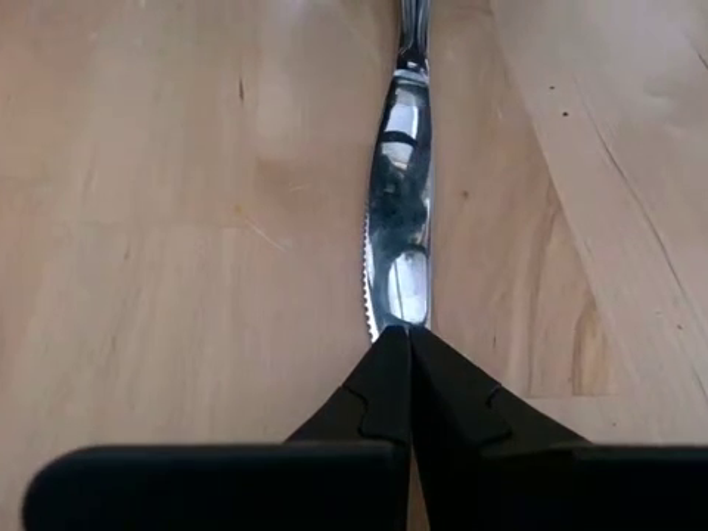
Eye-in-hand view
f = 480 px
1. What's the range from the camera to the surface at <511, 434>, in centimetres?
5.9 cm
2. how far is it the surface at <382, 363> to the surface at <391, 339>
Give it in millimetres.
11 mm
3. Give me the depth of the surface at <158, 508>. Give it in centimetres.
3.6 cm
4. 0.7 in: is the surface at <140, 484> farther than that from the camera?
yes
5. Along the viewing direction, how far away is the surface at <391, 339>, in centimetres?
9.3 cm
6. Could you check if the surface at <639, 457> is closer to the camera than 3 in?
yes
